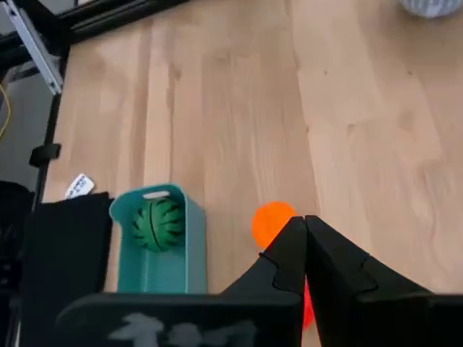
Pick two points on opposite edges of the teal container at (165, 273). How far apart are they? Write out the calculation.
Real size ≈ 10.2 cm
Edge pixels: (120, 242), (204, 237)
Size in pixels = sqrt((204 - 120)^2 + (242 - 237)^2) = 84 px
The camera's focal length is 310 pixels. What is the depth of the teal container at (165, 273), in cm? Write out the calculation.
Distance = focal length * real size / size in pixels = 310 * 10.2 / 84 = 37.6 cm
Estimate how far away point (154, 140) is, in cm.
45.0
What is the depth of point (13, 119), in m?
1.906
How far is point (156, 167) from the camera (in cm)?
43.3
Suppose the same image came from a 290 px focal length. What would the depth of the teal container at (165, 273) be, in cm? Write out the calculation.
Distance = focal length * real size / size in pixels = 290 * 10.2 / 84 = 35.2 cm
